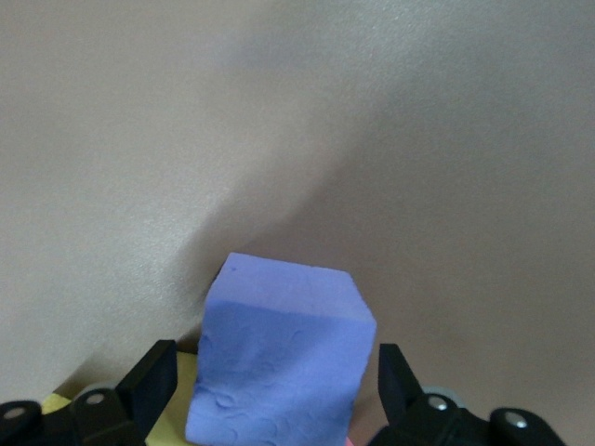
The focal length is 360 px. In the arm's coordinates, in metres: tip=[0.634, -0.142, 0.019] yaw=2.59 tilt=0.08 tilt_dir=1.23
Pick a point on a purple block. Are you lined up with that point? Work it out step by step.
Purple block: at (279, 367)
Spot straight below the gripper: (277, 363)
Gap right in the picture ≈ 0.003 m
Gap up in the picture ≈ 0.018 m
Picture right, in the arm's axes = (cos(yaw), sin(yaw)) = (cos(2.59), sin(2.59)) = (-0.852, 0.524)
Picture up, in the arm's axes = (-sin(yaw), cos(yaw)) = (-0.524, -0.852)
Move = gap right · picture right + gap up · picture up = 0.003 · (-0.852, 0.524) + 0.018 · (-0.524, -0.852) = (-0.012, -0.014) m
Goal = tip + move = (0.634, -0.142) + (-0.012, -0.014) = (0.622, -0.156) m
Length of the move = √((-0.012)² + (-0.014)²) = 0.018 m
Lined up (within 0.02 m)? 0.018 < 0.02, so yes
